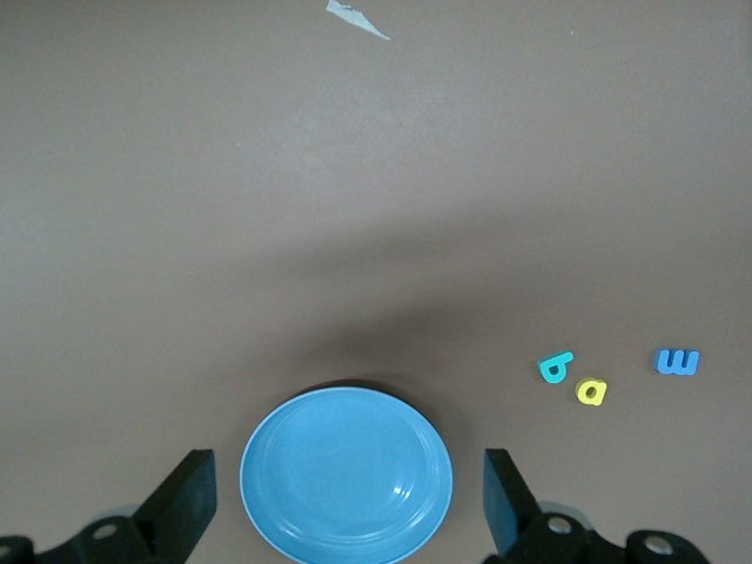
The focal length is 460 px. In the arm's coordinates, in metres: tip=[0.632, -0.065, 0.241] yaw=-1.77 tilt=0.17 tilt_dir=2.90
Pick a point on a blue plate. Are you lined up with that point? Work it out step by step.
Blue plate: pixel (346, 469)
Spot straight below the gripper: (369, 287)
Error right in the picture ≈ -0.028 m
Error up in the picture ≈ -0.179 m
Picture right, in the arm's axes = (cos(yaw), sin(yaw)) = (cos(-1.77), sin(-1.77)) = (-0.198, -0.980)
Picture up, in the arm's axes = (-sin(yaw), cos(yaw)) = (0.980, -0.198)
Move = error right × picture right + error up × picture up = -0.028 × (-0.198, -0.980) + (-0.179) × (0.980, -0.198) = (-0.170, 0.063) m
Goal = tip + move = (0.632, -0.065) + (-0.170, 0.063) = (0.462, -0.002) m
Distance to move = √((-0.170)² + 0.063²) = 0.181 m
Lined up (within 0.02 m)? 0.181 ≥ 0.02, so no
